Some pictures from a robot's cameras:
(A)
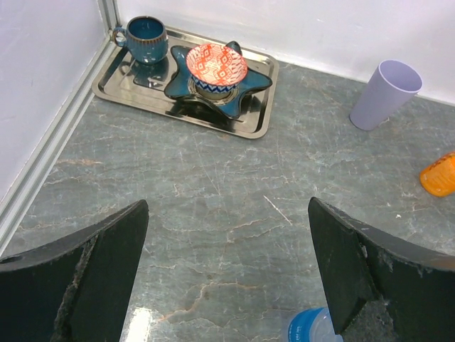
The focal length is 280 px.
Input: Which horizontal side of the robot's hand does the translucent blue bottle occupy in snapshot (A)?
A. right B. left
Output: A
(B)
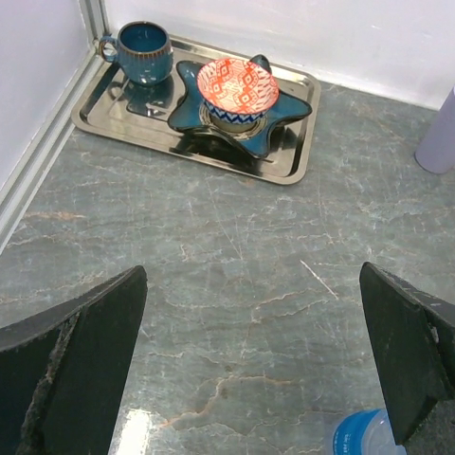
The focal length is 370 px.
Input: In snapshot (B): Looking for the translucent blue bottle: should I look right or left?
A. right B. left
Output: A
